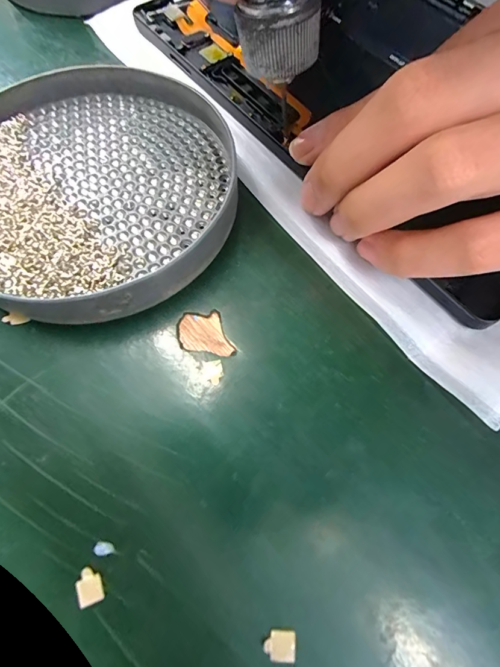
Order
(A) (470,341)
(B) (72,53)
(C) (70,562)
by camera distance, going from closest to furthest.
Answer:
(C) (70,562) < (A) (470,341) < (B) (72,53)

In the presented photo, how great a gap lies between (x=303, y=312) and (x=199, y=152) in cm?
8.3

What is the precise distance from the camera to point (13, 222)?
0.12 meters

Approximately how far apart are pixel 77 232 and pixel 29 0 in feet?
0.54

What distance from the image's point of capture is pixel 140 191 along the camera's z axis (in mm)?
136

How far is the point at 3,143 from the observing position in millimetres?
143

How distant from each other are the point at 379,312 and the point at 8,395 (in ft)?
0.43

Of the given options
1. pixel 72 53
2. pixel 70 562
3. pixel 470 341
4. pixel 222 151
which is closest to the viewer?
pixel 70 562

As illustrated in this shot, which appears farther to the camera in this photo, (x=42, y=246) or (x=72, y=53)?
(x=72, y=53)

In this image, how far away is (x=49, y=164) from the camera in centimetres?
14.1

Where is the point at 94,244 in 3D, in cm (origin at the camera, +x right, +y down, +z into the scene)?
(-5.7, -3.3, 12.4)

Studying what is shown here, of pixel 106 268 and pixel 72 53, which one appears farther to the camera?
pixel 72 53

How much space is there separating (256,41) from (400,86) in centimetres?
5.2

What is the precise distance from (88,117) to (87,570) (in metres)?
0.17

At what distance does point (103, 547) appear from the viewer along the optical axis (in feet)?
0.31

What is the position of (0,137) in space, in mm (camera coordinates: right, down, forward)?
(-106, -83, 143)

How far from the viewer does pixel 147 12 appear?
0.19 m

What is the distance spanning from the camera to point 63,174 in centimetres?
13.9

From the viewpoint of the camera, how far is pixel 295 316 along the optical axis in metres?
0.12

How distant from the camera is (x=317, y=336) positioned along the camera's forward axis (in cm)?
12.0

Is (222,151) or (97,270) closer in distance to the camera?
(97,270)

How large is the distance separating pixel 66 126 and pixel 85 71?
25 millimetres

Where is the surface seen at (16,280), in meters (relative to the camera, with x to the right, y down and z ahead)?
(-0.079, -0.018, 0.115)
